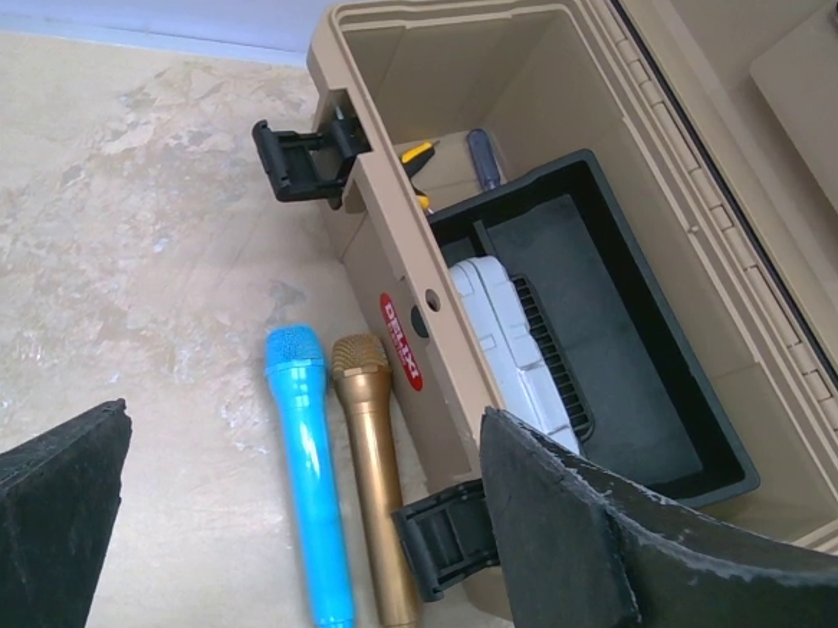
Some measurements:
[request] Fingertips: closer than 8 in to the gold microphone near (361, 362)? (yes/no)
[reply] No.
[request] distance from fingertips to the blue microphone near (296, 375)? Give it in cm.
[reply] 31.3 cm in a straight line.
